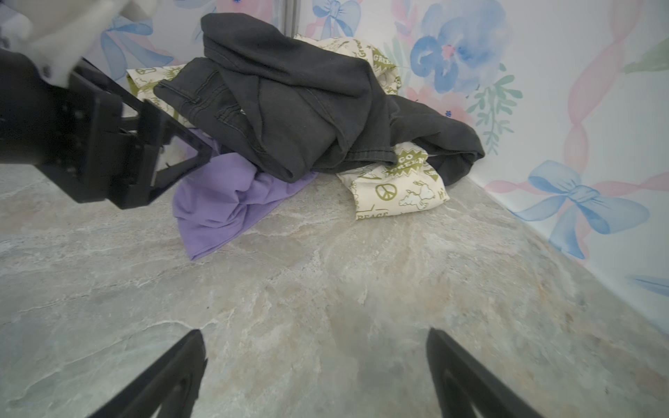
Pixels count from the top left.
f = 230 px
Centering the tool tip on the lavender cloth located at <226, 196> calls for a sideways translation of 0.102 metres left.
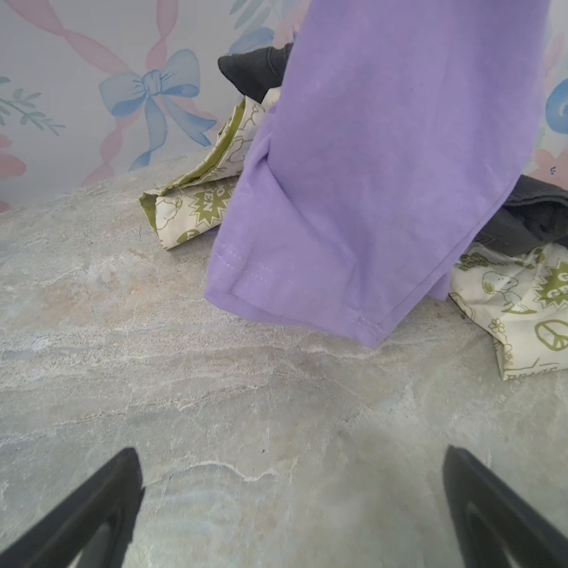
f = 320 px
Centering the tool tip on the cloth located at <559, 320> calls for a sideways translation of 0.248 metres right.
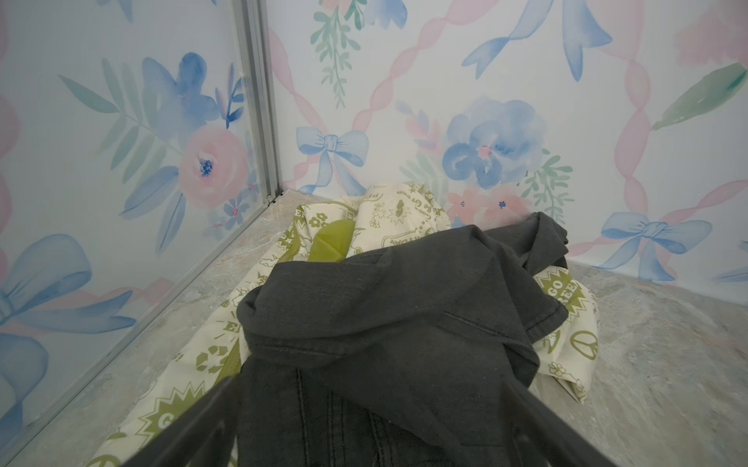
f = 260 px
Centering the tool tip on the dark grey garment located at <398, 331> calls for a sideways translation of 0.027 metres right.
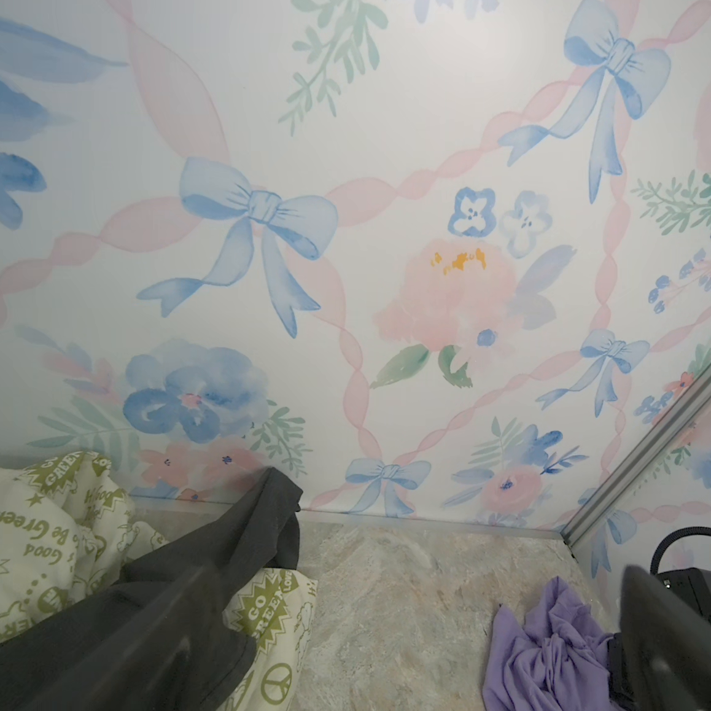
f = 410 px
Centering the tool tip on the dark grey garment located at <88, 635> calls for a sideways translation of 0.238 metres left.
